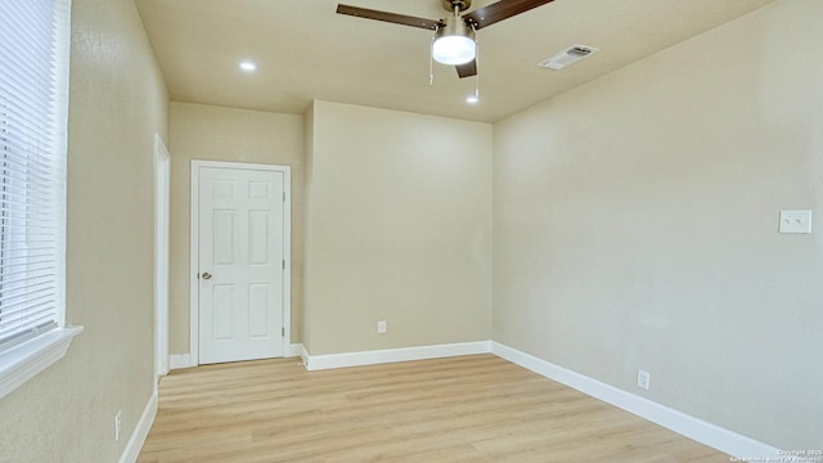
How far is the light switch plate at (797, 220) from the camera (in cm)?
237.5
